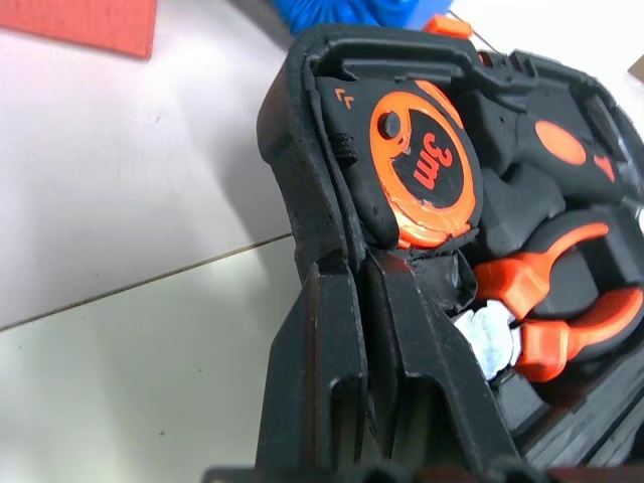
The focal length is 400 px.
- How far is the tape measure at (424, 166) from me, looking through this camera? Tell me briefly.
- Close to 114 mm.
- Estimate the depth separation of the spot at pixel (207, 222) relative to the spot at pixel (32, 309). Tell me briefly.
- 34 mm more distance.
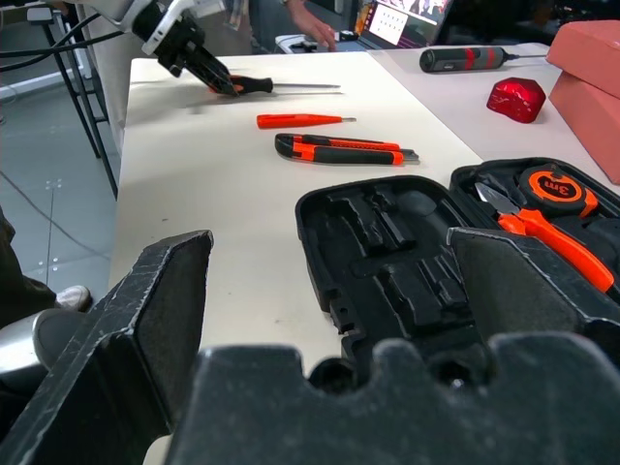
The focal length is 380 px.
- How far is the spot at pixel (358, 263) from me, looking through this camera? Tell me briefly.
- Close to 278 mm.
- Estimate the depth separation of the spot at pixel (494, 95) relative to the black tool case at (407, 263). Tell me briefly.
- 232 mm more distance.
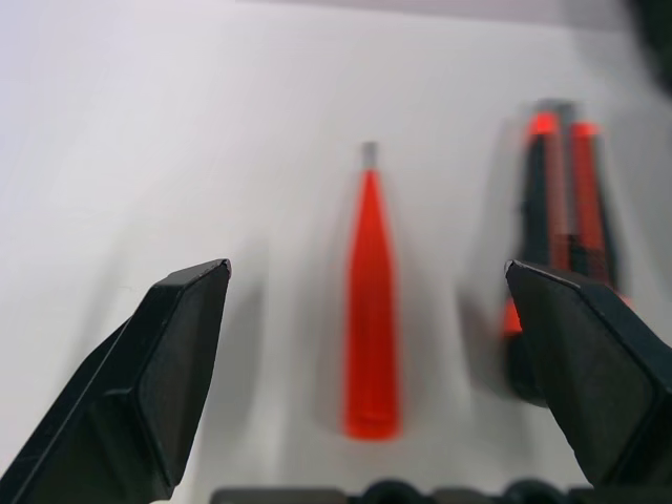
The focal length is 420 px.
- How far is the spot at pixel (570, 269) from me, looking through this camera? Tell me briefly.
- Close to 138 mm.
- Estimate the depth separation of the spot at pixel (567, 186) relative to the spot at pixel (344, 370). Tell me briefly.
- 29 mm more distance.
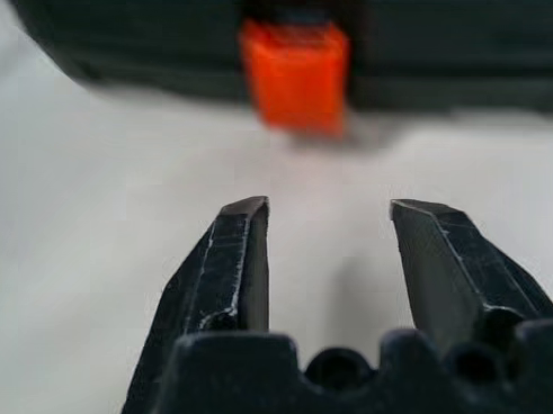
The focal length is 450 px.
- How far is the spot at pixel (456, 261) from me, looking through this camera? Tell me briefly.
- Close to 70 mm.
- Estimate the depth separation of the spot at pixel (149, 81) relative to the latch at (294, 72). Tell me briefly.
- 47 mm more distance.
